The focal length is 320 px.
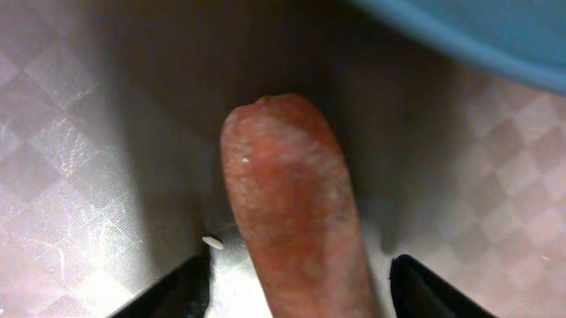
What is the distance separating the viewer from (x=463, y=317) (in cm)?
5.9

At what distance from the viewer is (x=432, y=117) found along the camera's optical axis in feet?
0.299

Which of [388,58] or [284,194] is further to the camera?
[388,58]

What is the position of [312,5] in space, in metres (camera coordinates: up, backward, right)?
(0.039, -0.080, 0.008)

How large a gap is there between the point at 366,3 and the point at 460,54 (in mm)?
31

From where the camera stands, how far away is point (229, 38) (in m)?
0.081

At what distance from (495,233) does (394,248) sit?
36 millimetres

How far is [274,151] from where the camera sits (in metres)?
0.064

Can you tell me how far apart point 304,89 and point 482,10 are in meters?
0.050

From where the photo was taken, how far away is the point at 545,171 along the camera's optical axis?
0.327 ft

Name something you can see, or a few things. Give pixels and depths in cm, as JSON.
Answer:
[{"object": "loose rice grain", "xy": [213, 243], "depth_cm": 9.5}, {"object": "small orange carrot", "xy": [293, 208], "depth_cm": 6.5}]

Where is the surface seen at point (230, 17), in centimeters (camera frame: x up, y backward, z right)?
(3.5, -7.9, -1.3)

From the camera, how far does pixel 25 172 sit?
85 millimetres

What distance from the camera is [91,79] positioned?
0.263 feet

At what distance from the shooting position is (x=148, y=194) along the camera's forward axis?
8.9cm

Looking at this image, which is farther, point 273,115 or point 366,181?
point 366,181

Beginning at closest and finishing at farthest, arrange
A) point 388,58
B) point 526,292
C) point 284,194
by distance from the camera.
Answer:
point 284,194 → point 388,58 → point 526,292

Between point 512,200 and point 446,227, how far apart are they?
0.079 ft
